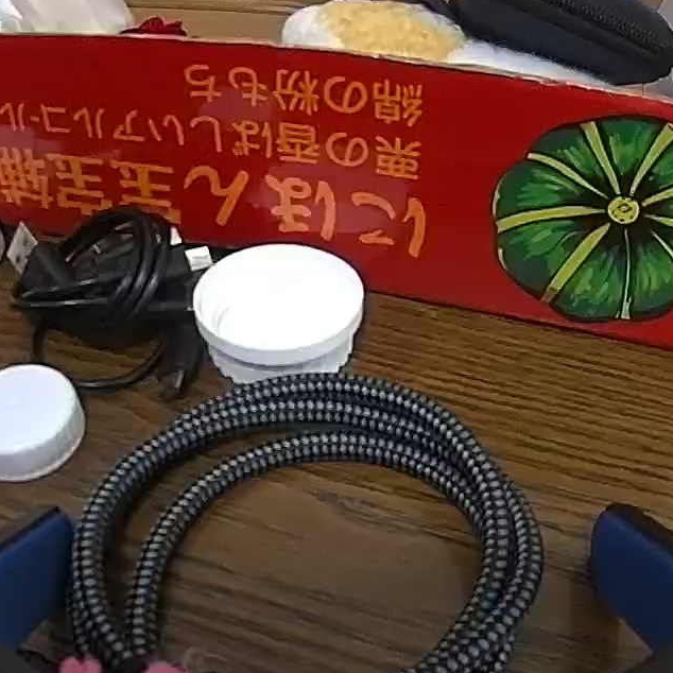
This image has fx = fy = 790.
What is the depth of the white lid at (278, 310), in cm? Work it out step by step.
True span ≈ 4.1 cm
Edges: (195, 320), (364, 301)
Apparent span = √((364 − 195)² + (320 − 301)²) = 170 px
Distance from the camera = focal length × true span ÷ apparent span = 790 × 4.1 ÷ 170 = 19.1 cm
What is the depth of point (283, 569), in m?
0.154
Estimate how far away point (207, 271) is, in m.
0.201
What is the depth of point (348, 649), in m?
0.140
